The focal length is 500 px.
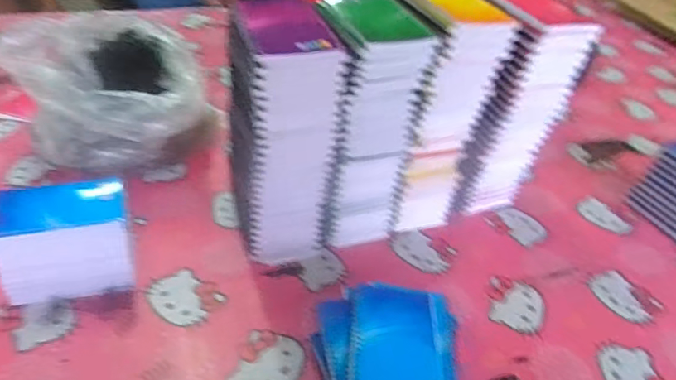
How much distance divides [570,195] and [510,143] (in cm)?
22.1

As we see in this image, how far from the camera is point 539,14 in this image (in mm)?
645

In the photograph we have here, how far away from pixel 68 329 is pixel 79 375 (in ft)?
0.201

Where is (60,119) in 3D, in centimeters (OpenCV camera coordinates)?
(-37.0, -9.4, 64.1)

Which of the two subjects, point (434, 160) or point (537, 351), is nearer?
point (537, 351)

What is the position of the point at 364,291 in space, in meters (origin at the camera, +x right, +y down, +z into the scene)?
(0.027, 0.111, 0.545)

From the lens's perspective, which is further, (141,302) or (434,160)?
(434,160)

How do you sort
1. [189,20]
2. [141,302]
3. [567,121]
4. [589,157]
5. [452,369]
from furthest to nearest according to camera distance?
[189,20]
[567,121]
[589,157]
[141,302]
[452,369]

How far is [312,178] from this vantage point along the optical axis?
22.84 inches

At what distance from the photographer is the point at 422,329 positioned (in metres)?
0.497

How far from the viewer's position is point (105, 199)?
54.4 cm

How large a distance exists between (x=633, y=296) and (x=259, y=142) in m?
0.533

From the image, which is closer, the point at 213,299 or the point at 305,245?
the point at 213,299

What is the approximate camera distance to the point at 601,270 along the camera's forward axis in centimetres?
72.7

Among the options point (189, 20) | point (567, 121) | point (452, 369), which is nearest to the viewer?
point (452, 369)

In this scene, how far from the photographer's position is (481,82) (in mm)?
621

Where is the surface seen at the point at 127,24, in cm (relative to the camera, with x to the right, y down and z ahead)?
(-32.0, -25.0, 74.1)

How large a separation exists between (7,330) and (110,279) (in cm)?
11.5

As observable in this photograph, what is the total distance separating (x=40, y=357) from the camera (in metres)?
0.487

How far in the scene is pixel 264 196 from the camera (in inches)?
22.37

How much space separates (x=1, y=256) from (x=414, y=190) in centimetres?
52.1

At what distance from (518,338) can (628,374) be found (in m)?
0.123

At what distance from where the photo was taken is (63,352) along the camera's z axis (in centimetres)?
49.3
